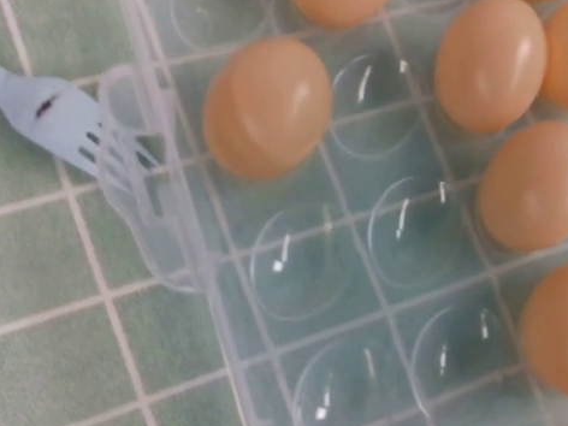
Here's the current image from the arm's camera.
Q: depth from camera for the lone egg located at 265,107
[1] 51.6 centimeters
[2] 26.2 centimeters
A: [2] 26.2 centimeters
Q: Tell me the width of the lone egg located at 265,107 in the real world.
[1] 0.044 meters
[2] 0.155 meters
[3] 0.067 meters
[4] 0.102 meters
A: [1] 0.044 meters
